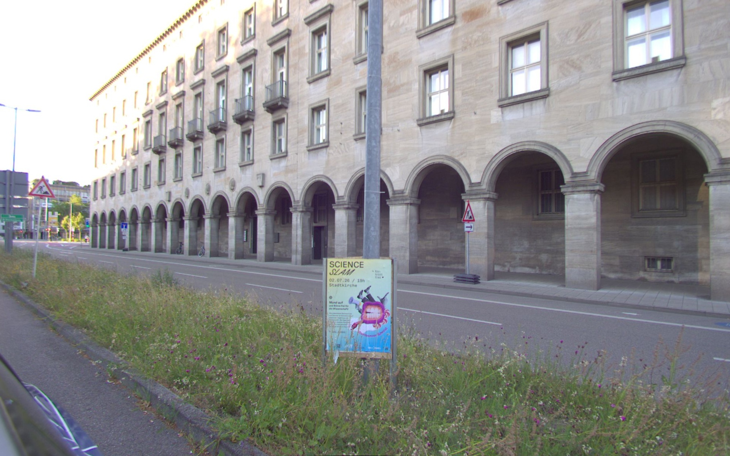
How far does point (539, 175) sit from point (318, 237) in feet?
48.4

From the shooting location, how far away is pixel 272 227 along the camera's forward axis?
24.6 meters

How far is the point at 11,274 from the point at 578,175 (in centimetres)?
1768

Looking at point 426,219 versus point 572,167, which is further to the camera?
point 426,219

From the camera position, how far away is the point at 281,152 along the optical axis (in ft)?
78.0

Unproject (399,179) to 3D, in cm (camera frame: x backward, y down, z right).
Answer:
(-1721, -207, 182)

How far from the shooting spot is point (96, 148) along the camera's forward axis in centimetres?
5056

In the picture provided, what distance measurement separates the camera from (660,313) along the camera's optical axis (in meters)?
9.26

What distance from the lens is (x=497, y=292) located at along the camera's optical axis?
12.3 meters

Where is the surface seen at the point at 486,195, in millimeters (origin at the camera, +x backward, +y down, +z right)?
(-14396, -1137, 4837)

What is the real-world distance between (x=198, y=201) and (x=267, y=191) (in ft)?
33.4

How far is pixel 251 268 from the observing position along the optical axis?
2183 centimetres

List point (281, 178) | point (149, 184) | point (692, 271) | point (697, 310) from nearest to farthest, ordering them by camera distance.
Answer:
point (697, 310) → point (692, 271) → point (281, 178) → point (149, 184)

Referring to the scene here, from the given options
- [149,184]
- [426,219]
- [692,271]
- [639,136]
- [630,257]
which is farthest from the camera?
[149,184]

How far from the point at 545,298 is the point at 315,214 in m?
17.4

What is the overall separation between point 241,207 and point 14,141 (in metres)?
13.0

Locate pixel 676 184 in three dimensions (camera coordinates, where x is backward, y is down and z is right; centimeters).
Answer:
(-1369, -149, 1143)

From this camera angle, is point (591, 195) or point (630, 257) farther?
point (630, 257)

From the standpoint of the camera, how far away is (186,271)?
18.8 metres

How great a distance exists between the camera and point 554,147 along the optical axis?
12.9m

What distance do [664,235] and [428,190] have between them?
1006 centimetres

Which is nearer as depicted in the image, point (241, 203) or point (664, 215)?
point (664, 215)

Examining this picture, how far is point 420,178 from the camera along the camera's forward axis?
1696cm
